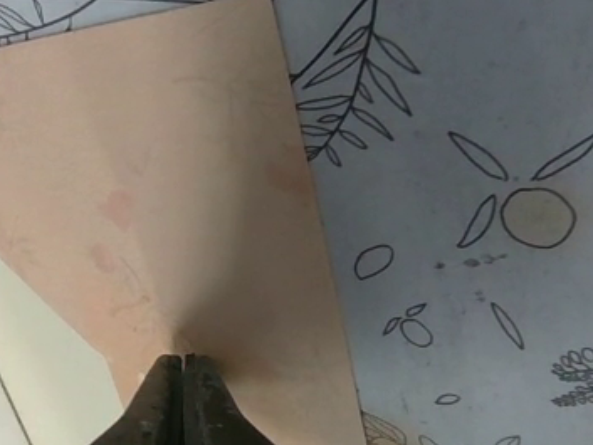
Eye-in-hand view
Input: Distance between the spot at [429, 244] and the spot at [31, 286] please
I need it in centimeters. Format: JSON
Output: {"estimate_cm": 9}
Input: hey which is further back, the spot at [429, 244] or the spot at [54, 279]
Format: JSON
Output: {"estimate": "spot at [54, 279]"}
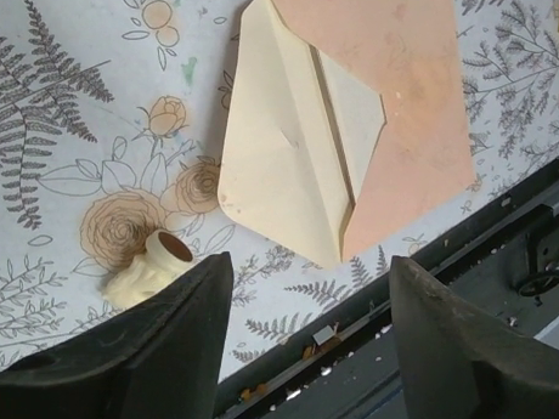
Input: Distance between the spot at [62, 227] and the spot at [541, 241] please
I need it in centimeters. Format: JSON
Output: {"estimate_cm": 34}
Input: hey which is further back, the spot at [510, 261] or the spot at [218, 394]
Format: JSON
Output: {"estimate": "spot at [510, 261]"}
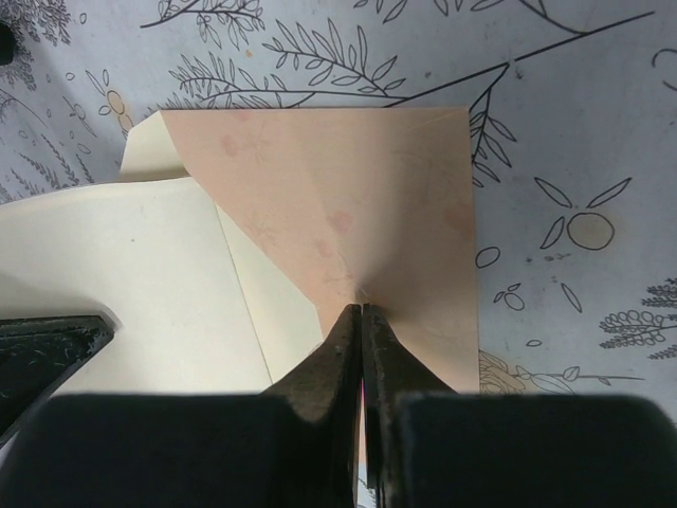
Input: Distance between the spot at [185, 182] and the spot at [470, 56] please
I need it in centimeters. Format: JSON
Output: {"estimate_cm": 12}
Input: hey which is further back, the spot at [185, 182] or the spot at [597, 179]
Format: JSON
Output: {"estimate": "spot at [185, 182]"}
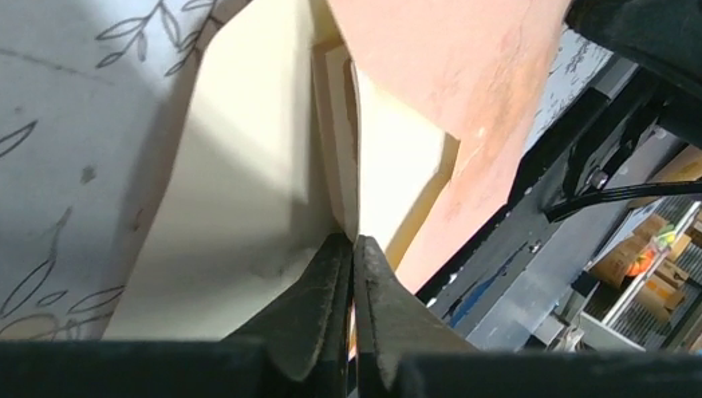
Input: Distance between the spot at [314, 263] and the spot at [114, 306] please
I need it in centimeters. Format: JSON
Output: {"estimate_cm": 4}
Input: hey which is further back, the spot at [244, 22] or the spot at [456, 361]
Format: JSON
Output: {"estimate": "spot at [244, 22]"}
